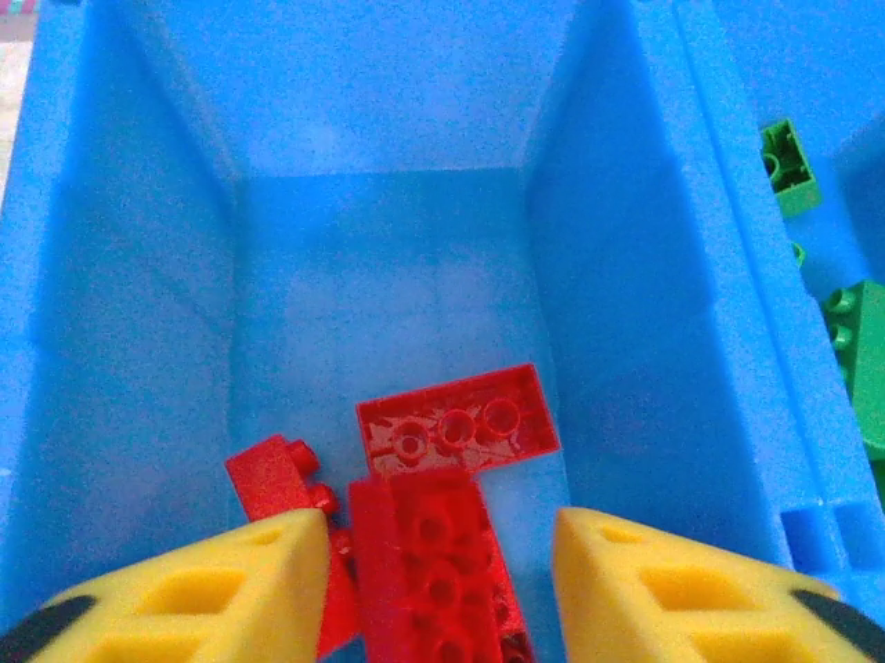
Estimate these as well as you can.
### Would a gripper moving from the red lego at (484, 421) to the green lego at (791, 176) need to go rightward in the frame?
yes

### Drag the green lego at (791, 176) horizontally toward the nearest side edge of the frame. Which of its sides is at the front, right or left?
right

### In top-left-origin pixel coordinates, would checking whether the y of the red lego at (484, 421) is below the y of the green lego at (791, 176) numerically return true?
no

